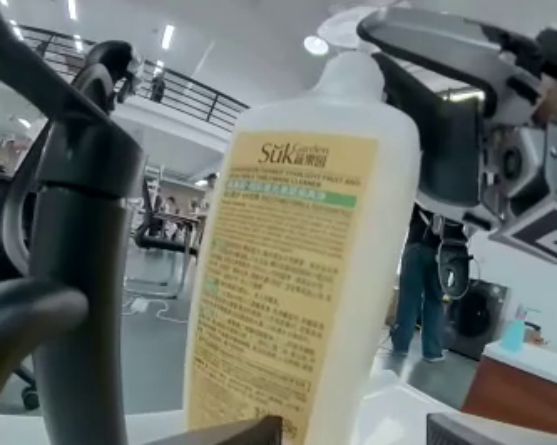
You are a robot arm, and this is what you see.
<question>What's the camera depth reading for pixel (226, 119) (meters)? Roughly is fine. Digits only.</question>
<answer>6.1</answer>
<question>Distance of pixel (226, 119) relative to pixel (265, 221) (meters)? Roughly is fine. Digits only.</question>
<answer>6.6</answer>
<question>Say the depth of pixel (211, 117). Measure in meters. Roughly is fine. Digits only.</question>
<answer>6.0</answer>
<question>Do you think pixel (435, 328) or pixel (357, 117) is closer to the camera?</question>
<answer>pixel (357, 117)</answer>
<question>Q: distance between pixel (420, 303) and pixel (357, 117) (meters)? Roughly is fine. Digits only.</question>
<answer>2.3</answer>
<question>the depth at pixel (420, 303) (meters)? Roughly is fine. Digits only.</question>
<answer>1.9</answer>
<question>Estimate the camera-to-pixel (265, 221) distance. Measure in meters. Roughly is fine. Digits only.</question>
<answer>0.1</answer>
